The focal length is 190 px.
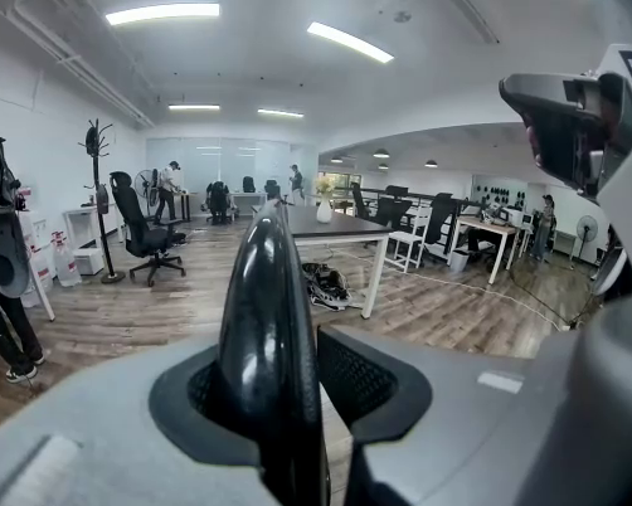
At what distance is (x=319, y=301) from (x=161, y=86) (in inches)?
241.17

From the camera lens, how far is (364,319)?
1570 millimetres

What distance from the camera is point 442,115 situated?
244.6 centimetres

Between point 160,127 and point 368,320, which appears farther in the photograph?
point 160,127

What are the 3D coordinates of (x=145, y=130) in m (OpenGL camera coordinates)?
(-4.767, 3.456, -3.383)

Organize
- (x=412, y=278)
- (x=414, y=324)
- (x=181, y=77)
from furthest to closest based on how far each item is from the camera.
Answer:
(x=181, y=77) > (x=412, y=278) > (x=414, y=324)

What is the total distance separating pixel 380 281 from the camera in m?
2.226

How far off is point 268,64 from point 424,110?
341.2 cm

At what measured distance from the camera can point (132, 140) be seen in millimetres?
2941

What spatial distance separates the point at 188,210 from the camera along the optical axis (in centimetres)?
428.1

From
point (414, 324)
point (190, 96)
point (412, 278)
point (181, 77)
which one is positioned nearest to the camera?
point (414, 324)

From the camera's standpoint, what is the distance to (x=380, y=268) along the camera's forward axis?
142.9 centimetres

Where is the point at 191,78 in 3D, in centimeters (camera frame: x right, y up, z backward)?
(-289.7, 426.9, -286.5)

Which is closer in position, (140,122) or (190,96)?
(140,122)

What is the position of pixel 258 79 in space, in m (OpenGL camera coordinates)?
(-1.325, 4.451, -3.560)

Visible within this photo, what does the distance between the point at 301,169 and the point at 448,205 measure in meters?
4.667

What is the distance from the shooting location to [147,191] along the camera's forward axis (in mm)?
3802

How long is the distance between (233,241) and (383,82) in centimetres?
457.1

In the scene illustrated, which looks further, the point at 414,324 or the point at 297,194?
the point at 297,194

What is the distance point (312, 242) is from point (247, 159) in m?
5.277

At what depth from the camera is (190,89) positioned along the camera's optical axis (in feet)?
10.698

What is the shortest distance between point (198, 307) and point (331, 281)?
1.308m

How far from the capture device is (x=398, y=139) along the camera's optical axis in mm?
3670
